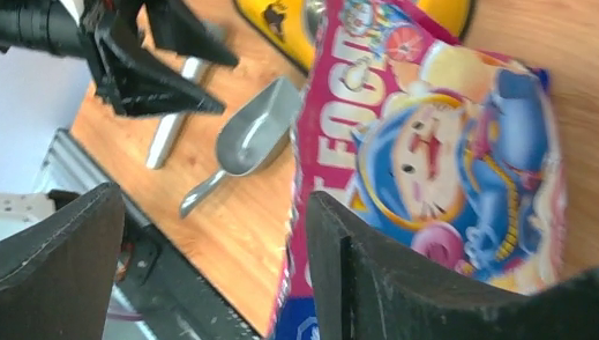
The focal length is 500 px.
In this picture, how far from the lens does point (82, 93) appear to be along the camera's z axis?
91.9cm

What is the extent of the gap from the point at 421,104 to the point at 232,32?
467 millimetres

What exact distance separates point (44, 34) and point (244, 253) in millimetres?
381

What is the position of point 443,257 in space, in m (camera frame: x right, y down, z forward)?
(0.081, 0.049, 0.300)

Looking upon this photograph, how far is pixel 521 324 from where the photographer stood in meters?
0.046

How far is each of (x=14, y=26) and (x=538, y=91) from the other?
14.50 inches

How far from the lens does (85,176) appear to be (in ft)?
2.810

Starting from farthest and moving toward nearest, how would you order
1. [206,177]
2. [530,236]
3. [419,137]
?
[206,177]
[530,236]
[419,137]

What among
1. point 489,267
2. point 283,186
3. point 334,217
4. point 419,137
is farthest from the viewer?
point 283,186

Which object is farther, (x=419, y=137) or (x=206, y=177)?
(x=206, y=177)

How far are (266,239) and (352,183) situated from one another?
1.178 feet

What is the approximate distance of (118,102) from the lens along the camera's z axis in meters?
0.363

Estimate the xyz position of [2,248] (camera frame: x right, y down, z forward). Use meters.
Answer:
(-0.058, 0.016, 0.092)

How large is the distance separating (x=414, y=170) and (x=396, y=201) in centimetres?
2.2

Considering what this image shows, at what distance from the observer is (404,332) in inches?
2.59

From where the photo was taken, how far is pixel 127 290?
750 millimetres

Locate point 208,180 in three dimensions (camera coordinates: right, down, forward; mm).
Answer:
(-120, 14, 639)

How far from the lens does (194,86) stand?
36.5cm

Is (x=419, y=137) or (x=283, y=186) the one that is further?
(x=283, y=186)

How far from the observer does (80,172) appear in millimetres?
871

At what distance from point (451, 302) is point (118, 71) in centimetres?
32.0

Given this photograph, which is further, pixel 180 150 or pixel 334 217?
pixel 180 150

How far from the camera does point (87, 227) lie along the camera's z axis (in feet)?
0.353
